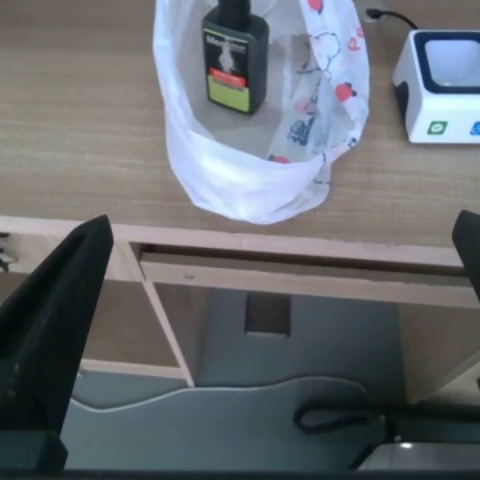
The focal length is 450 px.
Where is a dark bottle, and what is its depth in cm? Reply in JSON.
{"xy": [235, 31], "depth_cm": 41.3}
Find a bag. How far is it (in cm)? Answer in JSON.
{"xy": [250, 162], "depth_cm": 33.4}
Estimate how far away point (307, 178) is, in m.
0.37
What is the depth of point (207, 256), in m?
0.51
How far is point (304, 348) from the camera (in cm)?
107.7
